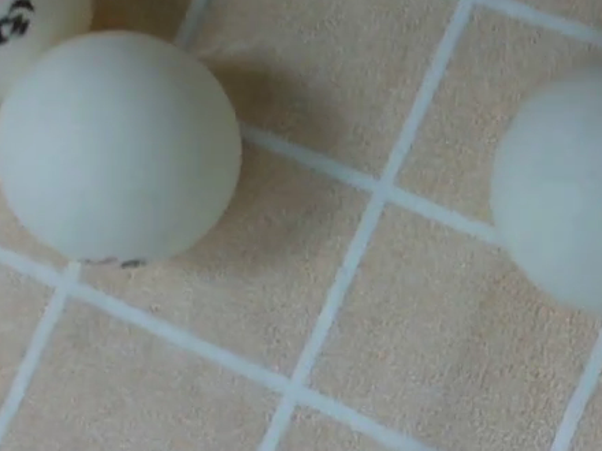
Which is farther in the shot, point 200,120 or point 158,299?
point 158,299

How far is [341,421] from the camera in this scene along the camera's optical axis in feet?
0.72

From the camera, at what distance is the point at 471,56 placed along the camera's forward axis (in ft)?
0.73

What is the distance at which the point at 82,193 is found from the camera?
200 mm

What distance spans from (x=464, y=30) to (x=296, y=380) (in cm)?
7.0

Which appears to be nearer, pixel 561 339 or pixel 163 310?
pixel 561 339

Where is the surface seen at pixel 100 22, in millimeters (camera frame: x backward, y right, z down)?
(-243, -38, -39)

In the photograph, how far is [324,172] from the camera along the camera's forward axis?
8.90 inches

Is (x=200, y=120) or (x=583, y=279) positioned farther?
(x=200, y=120)

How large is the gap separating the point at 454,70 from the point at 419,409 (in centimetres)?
6.1

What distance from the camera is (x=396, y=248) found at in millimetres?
220

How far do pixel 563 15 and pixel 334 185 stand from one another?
0.05 metres

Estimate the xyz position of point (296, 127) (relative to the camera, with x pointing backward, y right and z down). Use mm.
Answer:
(-229, -1, -18)

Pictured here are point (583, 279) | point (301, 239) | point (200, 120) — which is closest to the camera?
point (583, 279)

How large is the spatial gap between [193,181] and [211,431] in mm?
49

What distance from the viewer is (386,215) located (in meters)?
0.22

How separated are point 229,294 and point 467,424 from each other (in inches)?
1.94

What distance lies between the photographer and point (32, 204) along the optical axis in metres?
0.20

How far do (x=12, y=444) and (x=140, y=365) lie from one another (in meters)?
0.03

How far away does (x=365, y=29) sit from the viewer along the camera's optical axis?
22.8cm

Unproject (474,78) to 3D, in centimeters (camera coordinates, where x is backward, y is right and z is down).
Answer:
(-22.1, 3.1, -2.6)

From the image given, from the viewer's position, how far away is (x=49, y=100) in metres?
0.20

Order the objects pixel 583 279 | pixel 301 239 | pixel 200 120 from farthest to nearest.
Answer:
pixel 301 239
pixel 200 120
pixel 583 279
